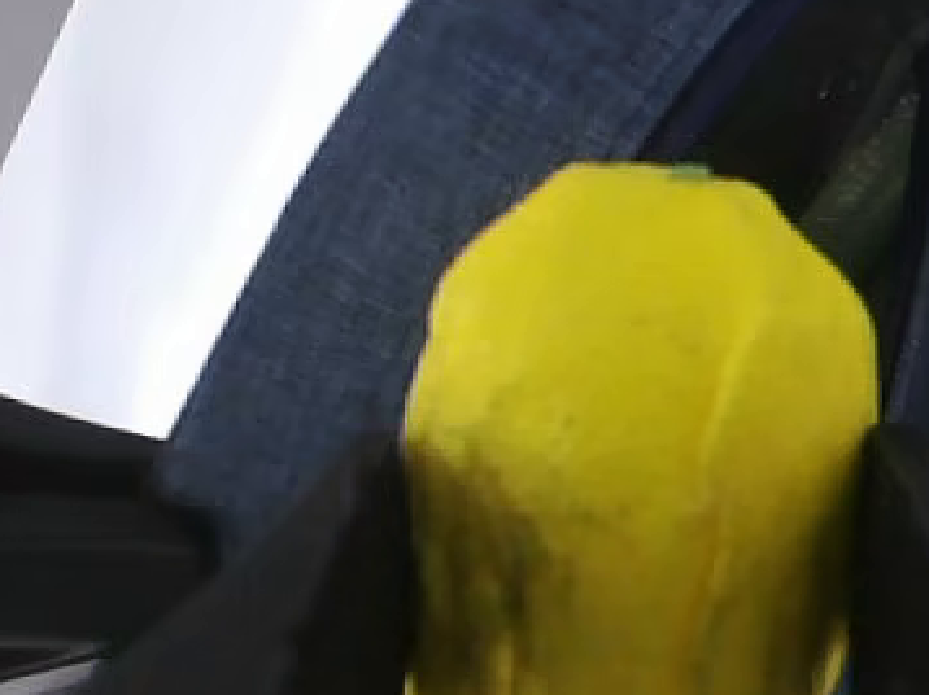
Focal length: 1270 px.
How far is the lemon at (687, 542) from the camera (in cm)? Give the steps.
Real size ≈ 3.8 cm
Edges: (411, 504), (848, 564)
Size in pixels = sqrt((848 - 411)^2 + (564 - 504)^2) = 441 px
Depth = focal length * real size / size in pixels = 1270 * 3.8 / 441 = 10.9 cm
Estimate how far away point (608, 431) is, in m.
0.101
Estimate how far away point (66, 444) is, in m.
0.188
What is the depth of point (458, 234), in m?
0.165
